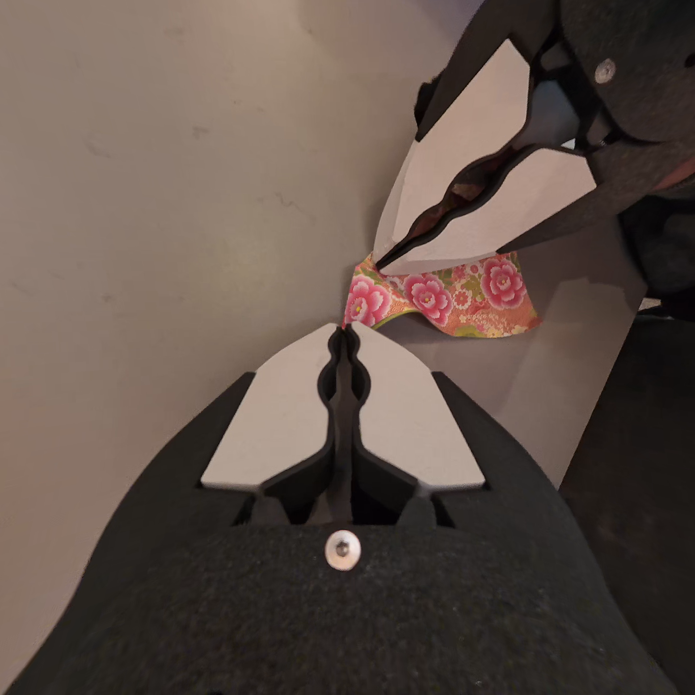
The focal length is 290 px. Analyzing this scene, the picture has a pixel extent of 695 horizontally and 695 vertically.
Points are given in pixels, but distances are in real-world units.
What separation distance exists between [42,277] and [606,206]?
228 millimetres

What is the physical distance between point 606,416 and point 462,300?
0.129 meters

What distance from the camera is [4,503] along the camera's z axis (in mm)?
104

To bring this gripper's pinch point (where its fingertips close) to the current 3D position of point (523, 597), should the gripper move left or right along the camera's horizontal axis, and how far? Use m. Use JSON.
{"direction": "right", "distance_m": 0.028}

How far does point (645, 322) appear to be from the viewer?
0.739ft

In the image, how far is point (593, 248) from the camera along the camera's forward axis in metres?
0.214

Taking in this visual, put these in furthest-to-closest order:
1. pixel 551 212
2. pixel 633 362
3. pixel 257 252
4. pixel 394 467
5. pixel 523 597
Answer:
1. pixel 633 362
2. pixel 257 252
3. pixel 551 212
4. pixel 394 467
5. pixel 523 597

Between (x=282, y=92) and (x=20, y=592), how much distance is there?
24.9 cm

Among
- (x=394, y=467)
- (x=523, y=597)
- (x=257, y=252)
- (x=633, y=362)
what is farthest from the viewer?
(x=633, y=362)

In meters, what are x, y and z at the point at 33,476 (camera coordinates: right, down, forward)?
(-0.116, 0.048, 0.108)

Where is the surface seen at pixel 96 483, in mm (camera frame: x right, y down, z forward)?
(-97, 53, 113)

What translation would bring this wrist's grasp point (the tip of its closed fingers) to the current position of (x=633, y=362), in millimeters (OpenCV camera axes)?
(205, 21, 65)

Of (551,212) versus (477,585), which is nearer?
(477,585)

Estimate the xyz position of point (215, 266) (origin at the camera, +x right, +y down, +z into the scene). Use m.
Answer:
(-0.063, -0.038, 0.138)

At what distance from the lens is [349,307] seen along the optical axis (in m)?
0.149

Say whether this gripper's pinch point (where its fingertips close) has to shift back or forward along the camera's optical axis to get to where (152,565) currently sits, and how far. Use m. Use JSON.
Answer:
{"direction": "back", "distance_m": 0.093}

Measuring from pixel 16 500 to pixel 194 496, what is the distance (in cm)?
10.2

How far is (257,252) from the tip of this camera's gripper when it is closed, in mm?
58

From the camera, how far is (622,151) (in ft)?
0.352

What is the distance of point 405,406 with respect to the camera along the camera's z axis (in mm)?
82

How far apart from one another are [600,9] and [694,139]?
55 mm

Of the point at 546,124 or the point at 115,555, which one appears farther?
the point at 546,124

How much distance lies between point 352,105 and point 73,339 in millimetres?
191

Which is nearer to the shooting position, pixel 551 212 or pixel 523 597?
pixel 523 597

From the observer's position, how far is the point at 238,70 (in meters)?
0.158

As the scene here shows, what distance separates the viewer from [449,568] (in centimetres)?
4.7

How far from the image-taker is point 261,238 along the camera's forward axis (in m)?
0.147
